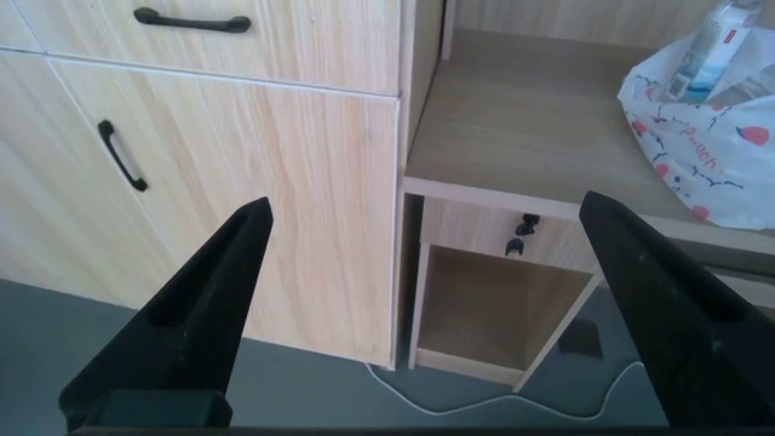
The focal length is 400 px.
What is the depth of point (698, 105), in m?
0.461
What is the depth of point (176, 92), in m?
0.481
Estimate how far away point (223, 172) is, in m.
0.570
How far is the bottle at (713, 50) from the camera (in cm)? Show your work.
True span ~ 4.8 cm
Endpoints: (695, 38), (729, 60)
Span in pixels = sqrt((729 - 695)**2 + (60 - 38)**2) = 40 px
Distance from the camera = focal length * true span / span in pixels = 400 * 4.8 / 40 = 48.0 cm
